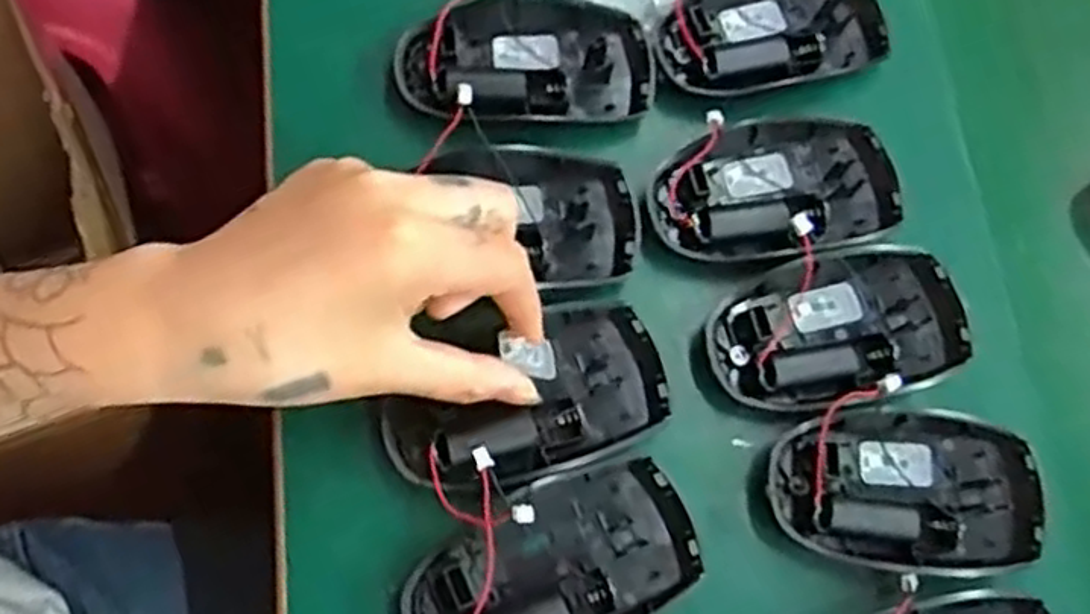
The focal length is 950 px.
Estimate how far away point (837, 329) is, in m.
0.363
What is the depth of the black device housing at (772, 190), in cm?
38.6
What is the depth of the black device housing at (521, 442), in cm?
35.2
